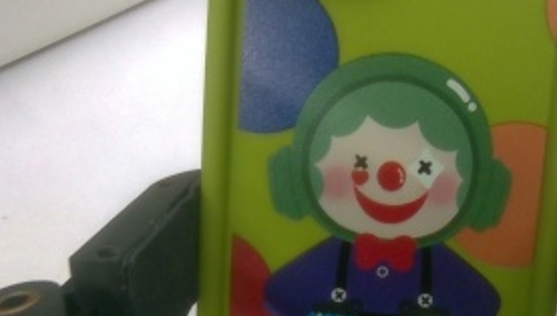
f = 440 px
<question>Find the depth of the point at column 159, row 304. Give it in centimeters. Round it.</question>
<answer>Around 7 cm.</answer>
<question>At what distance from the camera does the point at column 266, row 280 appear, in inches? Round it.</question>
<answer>The point at column 266, row 280 sits about 3 in away.</answer>
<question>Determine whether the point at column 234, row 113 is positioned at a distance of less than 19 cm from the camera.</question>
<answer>Yes.</answer>
